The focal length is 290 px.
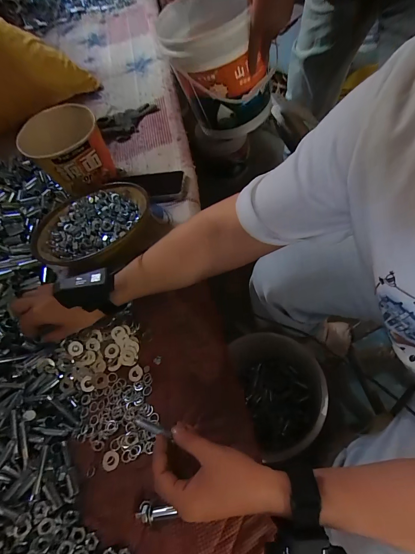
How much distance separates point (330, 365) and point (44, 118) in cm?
87.4

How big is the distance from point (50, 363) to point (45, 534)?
0.663 ft

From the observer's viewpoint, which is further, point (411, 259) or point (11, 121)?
point (11, 121)

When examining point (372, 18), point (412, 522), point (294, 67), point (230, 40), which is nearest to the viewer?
point (412, 522)

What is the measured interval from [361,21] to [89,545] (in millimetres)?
1050

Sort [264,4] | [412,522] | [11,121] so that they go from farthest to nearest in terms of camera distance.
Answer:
[11,121]
[264,4]
[412,522]

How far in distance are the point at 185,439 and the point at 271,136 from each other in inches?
46.03

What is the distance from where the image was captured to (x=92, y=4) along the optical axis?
1.22 metres

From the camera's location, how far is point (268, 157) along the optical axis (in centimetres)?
125.1

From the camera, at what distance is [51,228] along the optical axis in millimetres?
530

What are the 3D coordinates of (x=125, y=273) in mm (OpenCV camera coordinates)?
(-97, 1, 376)

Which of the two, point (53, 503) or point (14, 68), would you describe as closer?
point (53, 503)

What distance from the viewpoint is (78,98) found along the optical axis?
0.90m

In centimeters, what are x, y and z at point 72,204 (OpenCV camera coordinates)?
(-22.4, -11.7, 54.1)

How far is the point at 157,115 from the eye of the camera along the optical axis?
739 mm

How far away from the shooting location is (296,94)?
85.6 centimetres

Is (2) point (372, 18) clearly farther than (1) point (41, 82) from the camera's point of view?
No

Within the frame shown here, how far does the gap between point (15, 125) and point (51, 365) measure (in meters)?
0.86

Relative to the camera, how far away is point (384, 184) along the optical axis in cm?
19.7

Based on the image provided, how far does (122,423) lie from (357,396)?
2.131 ft

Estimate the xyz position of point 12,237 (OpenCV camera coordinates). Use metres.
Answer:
(-0.337, -0.061, 0.564)

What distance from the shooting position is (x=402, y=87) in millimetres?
174

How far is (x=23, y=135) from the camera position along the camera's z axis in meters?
0.58
